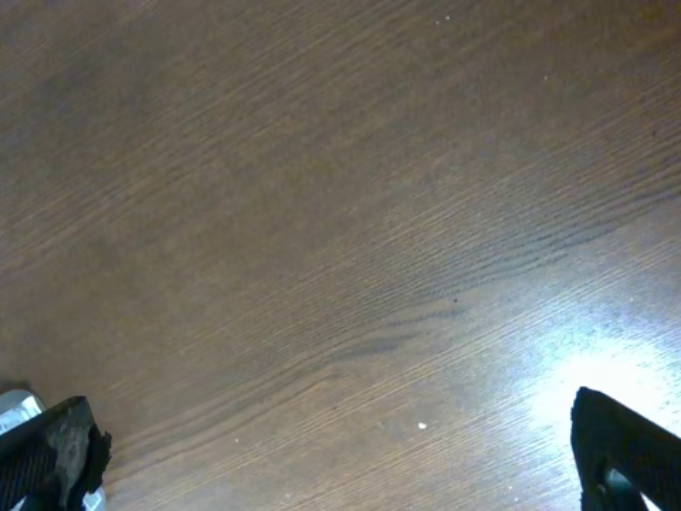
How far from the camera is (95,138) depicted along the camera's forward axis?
0.30 meters

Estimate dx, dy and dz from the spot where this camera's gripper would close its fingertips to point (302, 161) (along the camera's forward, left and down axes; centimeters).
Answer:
(20.6, 1.9, -9.6)

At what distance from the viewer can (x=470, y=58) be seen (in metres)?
0.29

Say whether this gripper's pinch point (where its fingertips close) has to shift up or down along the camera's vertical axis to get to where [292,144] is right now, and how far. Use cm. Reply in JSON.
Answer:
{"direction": "up", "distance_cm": 10.7}

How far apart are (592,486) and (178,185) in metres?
0.28

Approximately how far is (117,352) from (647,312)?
1.187 ft

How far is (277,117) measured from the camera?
0.977ft

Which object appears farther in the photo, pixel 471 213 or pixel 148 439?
pixel 148 439

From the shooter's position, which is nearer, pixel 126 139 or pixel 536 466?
pixel 126 139

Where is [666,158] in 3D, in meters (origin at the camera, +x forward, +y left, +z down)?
(0.300, -0.205, -0.061)

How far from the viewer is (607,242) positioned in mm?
307

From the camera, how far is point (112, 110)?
29.8 centimetres

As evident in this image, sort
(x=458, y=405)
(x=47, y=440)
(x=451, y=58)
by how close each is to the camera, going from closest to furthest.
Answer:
(x=47, y=440) < (x=451, y=58) < (x=458, y=405)

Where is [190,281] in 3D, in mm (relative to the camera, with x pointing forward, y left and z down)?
(311, 103, 18)

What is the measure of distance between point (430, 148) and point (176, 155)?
0.17m

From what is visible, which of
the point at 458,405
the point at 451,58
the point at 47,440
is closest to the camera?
the point at 47,440

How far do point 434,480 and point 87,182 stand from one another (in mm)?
318

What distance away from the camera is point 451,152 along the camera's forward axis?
300 millimetres

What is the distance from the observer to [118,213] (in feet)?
1.00

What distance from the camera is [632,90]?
29.5 cm

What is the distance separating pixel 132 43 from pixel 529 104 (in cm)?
26.0

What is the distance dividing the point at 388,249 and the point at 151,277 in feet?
0.54

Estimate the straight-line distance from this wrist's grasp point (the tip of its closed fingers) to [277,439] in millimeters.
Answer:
253

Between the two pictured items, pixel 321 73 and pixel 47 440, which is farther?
pixel 321 73

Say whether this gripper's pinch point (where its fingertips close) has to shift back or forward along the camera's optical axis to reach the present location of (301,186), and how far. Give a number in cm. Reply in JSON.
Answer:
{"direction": "forward", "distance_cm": 20.8}

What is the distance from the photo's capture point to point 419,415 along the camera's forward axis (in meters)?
0.32

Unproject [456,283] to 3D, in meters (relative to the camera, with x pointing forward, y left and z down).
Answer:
(0.310, -0.076, 0.018)
